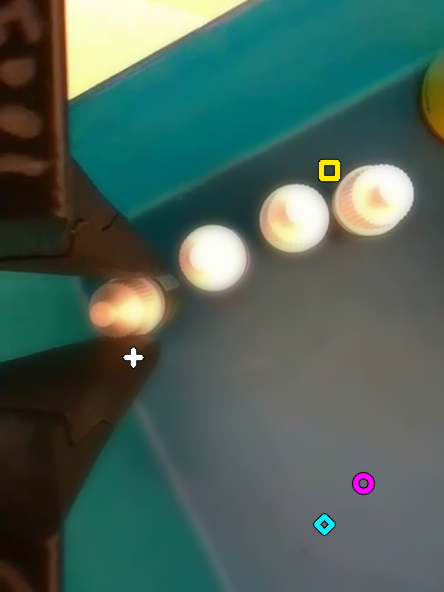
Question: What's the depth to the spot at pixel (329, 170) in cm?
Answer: 13.1 centimetres

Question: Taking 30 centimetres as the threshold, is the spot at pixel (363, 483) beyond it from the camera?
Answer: no

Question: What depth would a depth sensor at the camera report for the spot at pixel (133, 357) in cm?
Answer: 8.8 centimetres

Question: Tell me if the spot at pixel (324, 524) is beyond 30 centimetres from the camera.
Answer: no

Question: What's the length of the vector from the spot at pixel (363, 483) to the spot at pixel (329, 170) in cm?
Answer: 10.7 centimetres

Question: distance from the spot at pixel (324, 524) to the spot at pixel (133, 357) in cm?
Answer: 10.2 centimetres

